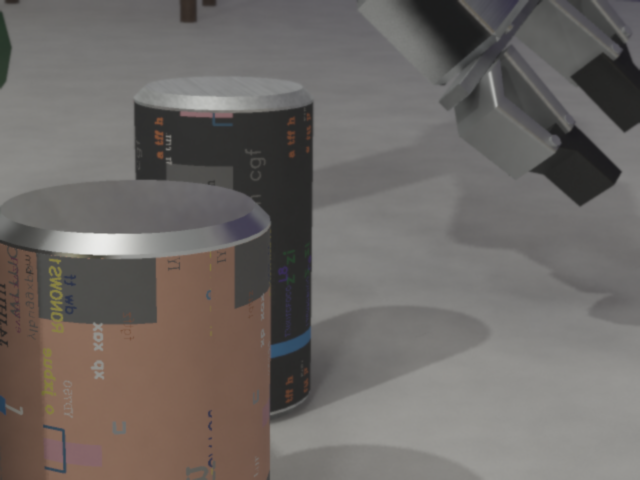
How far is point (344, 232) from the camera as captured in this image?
2.609 ft

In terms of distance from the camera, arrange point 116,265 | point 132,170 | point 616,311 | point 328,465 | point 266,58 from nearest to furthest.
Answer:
point 116,265
point 328,465
point 616,311
point 132,170
point 266,58

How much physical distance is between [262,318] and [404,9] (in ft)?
0.734

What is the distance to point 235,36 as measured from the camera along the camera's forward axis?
6.518 ft

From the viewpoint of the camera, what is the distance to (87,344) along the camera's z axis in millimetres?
323

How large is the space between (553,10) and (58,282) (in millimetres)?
310

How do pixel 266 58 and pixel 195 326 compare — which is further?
pixel 266 58

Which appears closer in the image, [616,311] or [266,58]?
[616,311]

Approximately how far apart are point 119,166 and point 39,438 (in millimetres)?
666

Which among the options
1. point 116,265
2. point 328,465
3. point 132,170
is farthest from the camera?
point 132,170

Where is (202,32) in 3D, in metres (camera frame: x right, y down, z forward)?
(-0.178, -0.315, 2.043)

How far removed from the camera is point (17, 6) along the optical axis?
251.5 cm

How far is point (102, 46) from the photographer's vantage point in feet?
5.981

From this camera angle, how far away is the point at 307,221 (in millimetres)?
497

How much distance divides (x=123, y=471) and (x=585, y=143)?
0.277 metres

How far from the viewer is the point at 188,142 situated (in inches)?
18.44

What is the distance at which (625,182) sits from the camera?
95.2 centimetres

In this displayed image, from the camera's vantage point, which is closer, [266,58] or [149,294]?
[149,294]

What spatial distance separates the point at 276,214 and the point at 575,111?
855 mm

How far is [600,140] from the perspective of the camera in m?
1.125

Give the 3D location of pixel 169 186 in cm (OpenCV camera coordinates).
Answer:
(-4.2, -1.5, 37.6)

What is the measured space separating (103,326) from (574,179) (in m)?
0.276

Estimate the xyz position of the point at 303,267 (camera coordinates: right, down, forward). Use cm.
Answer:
(-0.6, 1.0, 49.7)
